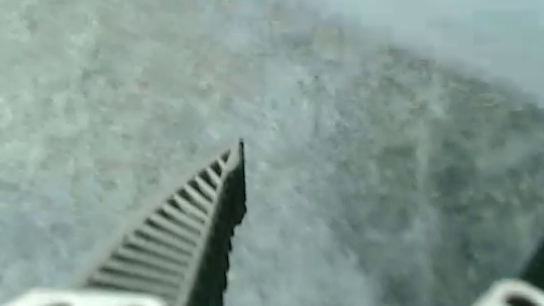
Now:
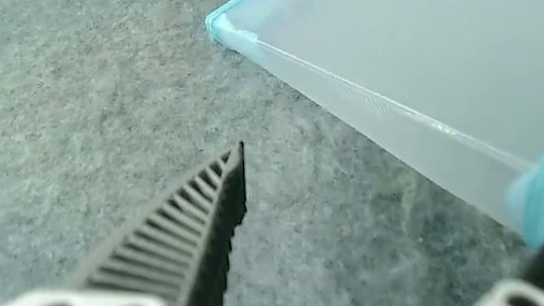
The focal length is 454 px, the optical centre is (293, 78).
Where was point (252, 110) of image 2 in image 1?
[248, 64]
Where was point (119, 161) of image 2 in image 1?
[106, 121]
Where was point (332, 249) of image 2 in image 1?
[337, 208]
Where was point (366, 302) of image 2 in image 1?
[375, 263]
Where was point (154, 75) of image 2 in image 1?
[141, 28]
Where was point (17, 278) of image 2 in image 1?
[8, 247]
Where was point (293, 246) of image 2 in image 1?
[295, 207]
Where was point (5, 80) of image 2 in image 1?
out of view
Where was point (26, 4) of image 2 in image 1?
out of view
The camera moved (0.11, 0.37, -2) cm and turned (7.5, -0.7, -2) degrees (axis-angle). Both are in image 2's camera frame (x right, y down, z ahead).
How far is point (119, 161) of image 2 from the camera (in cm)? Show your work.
In image 1: (106, 121)
Lens distortion: small
Without the rotation = (106, 121) rotated by (-7.5, 0.7, 2) degrees = (106, 175)
Parallax in y = 175 − 161 = 14 px
Pixels from centre = 175 − 78 = 97 px
Depth = (focal length × move down − pixels from centre × move ahead) ÷ parallax = (454 × 0.37 − 97 × (-2)) ÷ 14 = (167.98 − (-194)) ÷ 14 = 361.98 ÷ 14 = 25.9 cm
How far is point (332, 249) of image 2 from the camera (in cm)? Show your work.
In image 1: (337, 208)
Lens distortion: small
Without the rotation = (337, 208) rotated by (-7.5, 0.7, 2) degrees = (339, 277)
Parallax in y = 277 − 249 = 28 px
Pixels from centre = 277 − 78 = 199 px
Depth = (focal length × move down − pixels from centre × move ahead) ÷ parallax = (454 × 0.37 − 199 × (-2)) ÷ 28 = (167.98 − (-398)) ÷ 28 = 565.98 ÷ 28 = 20.2 cm
